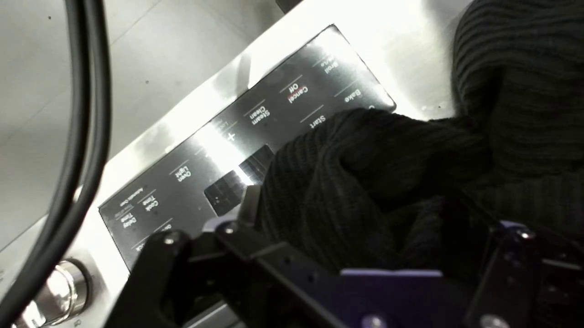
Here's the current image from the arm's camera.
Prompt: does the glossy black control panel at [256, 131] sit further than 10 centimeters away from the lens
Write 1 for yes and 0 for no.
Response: 1

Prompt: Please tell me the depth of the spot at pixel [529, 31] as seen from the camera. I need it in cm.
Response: Its depth is about 14.2 centimeters.

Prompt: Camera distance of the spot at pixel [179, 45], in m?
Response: Looks like 1.133 meters.

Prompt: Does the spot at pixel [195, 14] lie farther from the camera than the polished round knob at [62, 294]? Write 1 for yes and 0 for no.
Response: 1

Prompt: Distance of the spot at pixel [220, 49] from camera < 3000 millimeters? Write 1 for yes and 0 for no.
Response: 1

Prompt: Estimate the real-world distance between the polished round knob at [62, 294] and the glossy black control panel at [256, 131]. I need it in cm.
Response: approx 20.5 centimeters

